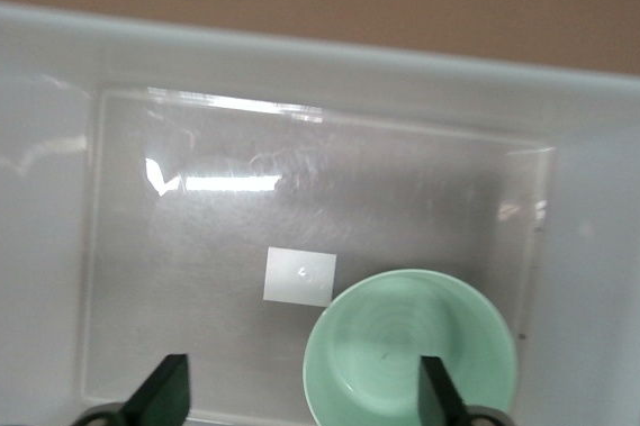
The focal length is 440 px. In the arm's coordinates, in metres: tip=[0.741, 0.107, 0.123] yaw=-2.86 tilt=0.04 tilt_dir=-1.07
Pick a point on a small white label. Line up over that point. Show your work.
Small white label: at (298, 275)
Spot straight below the gripper: (317, 307)
Error right in the image ≈ -0.011 m
Error up in the image ≈ 0.022 m
Image right, in the arm's axes = (cos(yaw), sin(yaw)) = (cos(-2.86), sin(-2.86)) = (-0.961, -0.278)
Image up, in the arm's axes = (-sin(yaw), cos(yaw)) = (0.278, -0.961)
Move = error right × image right + error up × image up = -0.011 × (-0.961, -0.278) + 0.022 × (0.278, -0.961) = (0.017, -0.018) m
New position = tip + move = (0.741, 0.107) + (0.017, -0.018) = (0.758, 0.089) m
Length of the move = √(0.017² + (-0.018)²) = 0.025 m
Lined up already (within 0.02 m)? 0.025 ≥ 0.02, so no
